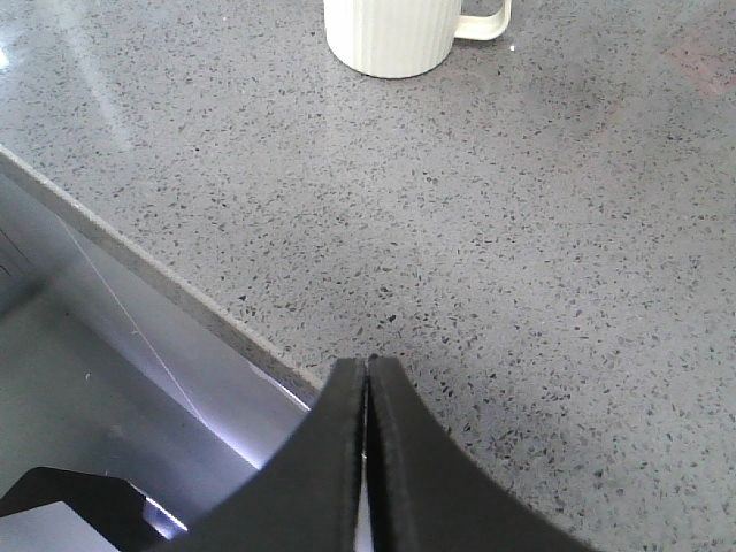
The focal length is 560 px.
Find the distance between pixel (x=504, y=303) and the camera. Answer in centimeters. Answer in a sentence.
Along the camera's viewing axis, pixel (x=504, y=303) is 25 cm out.
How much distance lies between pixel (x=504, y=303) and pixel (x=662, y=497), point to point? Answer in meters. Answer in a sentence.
Pixel (x=504, y=303) and pixel (x=662, y=497) are 0.09 m apart.
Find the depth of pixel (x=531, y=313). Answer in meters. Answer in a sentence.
The depth of pixel (x=531, y=313) is 0.25 m.
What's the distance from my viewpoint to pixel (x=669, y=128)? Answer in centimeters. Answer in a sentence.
The camera sees pixel (x=669, y=128) at a depth of 31 cm.
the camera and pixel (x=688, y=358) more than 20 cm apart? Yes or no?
Yes
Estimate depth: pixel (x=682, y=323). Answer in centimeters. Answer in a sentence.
Relative to the camera, pixel (x=682, y=323) sits at a depth of 25 cm.
